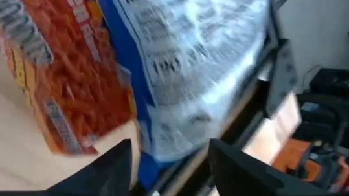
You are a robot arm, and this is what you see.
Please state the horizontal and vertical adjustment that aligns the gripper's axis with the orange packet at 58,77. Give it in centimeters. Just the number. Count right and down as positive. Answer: [-5.1, -3.8]
